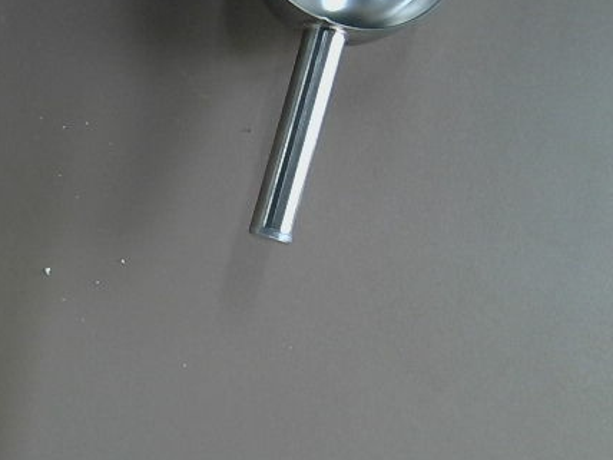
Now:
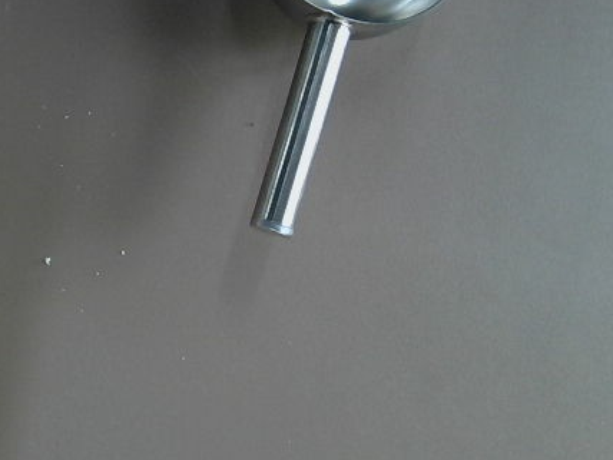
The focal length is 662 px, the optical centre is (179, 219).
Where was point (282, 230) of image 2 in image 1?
[281, 237]
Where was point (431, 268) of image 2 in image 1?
[430, 271]
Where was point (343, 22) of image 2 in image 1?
[337, 28]
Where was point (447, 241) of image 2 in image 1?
[446, 243]
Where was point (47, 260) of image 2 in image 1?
[47, 270]
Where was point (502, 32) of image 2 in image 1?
[496, 34]
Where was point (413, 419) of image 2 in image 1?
[414, 421]
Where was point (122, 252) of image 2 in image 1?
[122, 261]
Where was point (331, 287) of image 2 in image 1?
[331, 291]
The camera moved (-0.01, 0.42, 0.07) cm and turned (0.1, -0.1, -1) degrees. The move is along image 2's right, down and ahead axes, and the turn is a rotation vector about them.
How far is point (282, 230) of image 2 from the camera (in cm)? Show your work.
In image 1: (281, 237)
Lens distortion: small
With the camera's turn undone = (281, 237) rotated by (-0.1, 0.1, 1) degrees = (282, 240)
Shift in y = 240 − 230 = 10 px
Pixels from centre = 240 − 219 = 21 px
Depth = (focal length × move down − pixels from centre × move ahead) / shift = (662 × 0.42 − 21 × 0.07) / 10 = (278.04 − 1.47) / 10 = 276.57 / 10 = 27.7 cm
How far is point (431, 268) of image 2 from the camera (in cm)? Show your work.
In image 1: (430, 271)
Lens distortion: small
With the camera's turn undone = (430, 271) rotated by (-0.1, 0.1, 1) degrees = (430, 277)
Shift in y = 277 − 268 = 9 px, too small to triangulate
Estimated depth ≈ 34.2 cm
